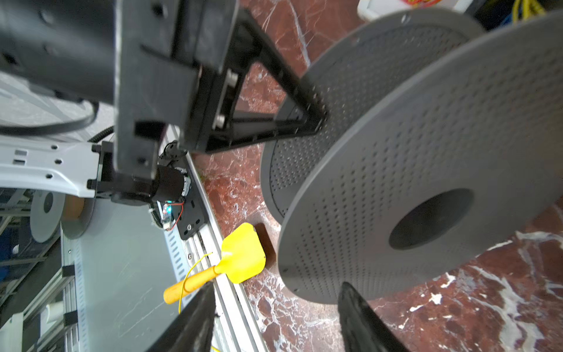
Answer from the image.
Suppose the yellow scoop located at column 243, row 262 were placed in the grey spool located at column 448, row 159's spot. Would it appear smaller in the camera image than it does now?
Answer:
no
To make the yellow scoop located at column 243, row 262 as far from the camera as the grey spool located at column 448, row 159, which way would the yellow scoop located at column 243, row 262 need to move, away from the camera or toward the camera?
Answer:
toward the camera
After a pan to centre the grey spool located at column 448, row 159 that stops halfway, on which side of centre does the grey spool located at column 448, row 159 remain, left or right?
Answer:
right
